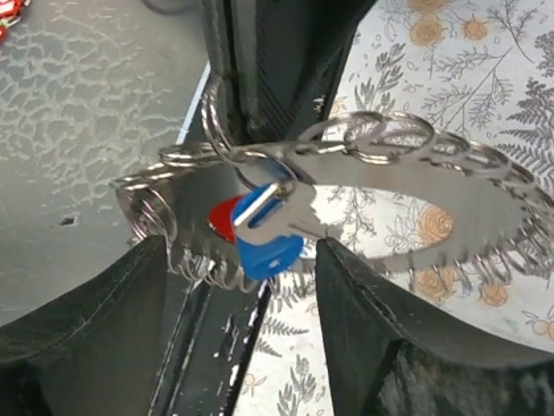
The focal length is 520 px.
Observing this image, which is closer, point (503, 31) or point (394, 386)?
point (394, 386)

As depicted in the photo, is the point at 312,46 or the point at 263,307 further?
the point at 263,307

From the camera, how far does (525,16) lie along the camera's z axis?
43.2cm

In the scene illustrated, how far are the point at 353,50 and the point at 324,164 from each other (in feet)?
1.204

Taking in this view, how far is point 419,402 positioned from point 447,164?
78mm

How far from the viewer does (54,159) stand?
52.4 cm

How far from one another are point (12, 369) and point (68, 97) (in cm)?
55.3

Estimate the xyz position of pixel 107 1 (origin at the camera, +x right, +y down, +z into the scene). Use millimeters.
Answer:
(-196, -240, 578)

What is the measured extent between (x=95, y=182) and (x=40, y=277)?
0.105 m

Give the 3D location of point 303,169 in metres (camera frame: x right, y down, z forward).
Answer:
(0.006, -0.010, 0.131)

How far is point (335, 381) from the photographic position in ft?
0.394

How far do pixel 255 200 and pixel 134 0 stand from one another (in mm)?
513

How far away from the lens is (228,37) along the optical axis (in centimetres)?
12.6

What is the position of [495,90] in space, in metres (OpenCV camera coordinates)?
(0.174, -0.094, 0.419)

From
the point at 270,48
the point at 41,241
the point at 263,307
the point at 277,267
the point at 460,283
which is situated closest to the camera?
the point at 270,48

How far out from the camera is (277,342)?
0.404 metres

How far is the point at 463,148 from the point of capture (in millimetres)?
129

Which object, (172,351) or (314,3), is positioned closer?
(314,3)

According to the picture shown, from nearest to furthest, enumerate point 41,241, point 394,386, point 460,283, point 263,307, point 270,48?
point 394,386, point 270,48, point 460,283, point 263,307, point 41,241

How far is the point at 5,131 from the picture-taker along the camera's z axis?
0.558 metres

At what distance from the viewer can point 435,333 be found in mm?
82

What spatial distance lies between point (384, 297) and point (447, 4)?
1.400 feet

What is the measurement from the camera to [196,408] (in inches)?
15.90
